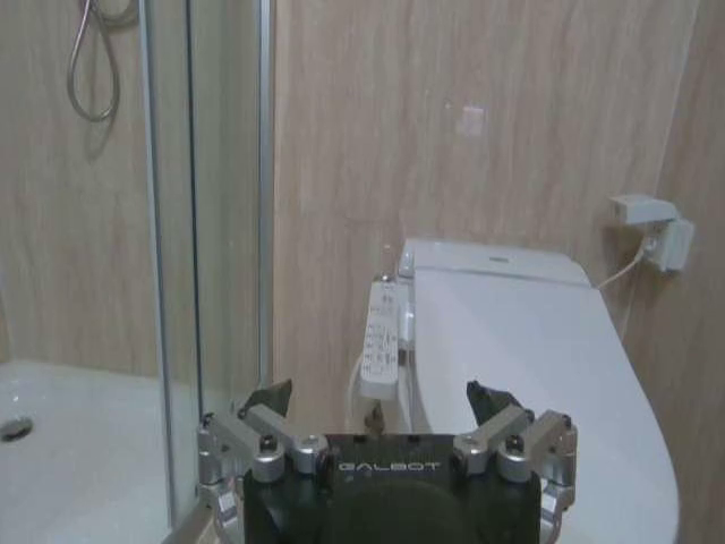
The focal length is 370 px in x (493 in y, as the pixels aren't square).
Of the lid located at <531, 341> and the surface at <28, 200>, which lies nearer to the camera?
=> lid located at <531, 341>
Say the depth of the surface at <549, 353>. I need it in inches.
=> 25.6
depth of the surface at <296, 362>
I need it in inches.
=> 45.1
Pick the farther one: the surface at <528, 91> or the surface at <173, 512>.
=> surface at <528, 91>
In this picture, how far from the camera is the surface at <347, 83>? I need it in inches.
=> 40.2
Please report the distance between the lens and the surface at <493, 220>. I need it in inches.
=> 42.2
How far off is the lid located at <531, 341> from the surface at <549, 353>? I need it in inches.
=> 1.3
